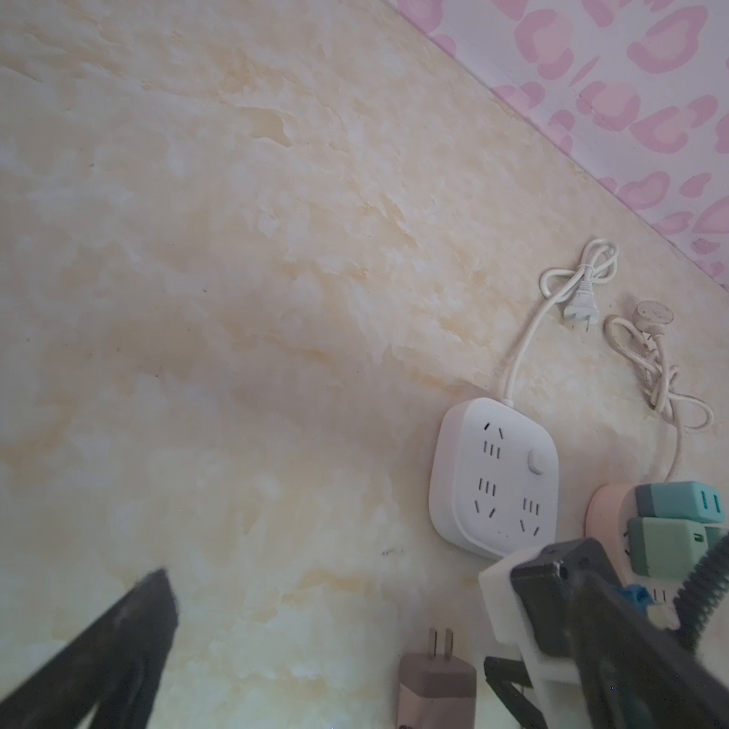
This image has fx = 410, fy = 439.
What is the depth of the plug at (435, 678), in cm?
24.2
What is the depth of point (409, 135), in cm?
38.2
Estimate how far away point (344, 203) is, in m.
0.323
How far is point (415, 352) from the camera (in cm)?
31.8
